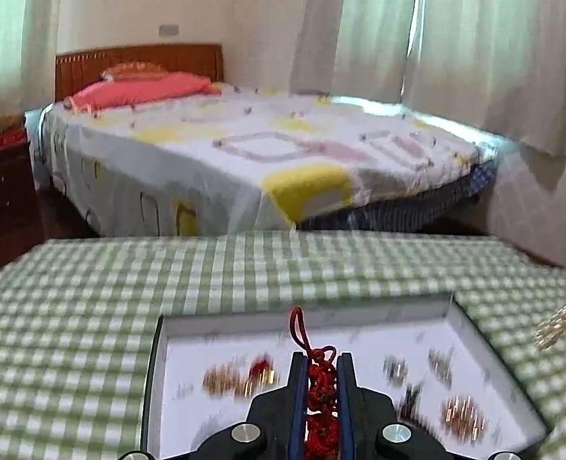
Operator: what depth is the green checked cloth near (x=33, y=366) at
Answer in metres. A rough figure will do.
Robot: 0.29
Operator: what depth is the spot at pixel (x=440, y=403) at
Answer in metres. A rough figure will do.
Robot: 0.28
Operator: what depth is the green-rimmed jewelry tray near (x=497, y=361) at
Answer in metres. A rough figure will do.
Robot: 0.30
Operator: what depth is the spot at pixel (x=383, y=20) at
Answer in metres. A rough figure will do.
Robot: 1.66
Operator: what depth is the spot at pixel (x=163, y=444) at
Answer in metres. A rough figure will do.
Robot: 0.24
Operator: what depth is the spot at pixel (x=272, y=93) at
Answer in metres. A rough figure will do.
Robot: 2.30
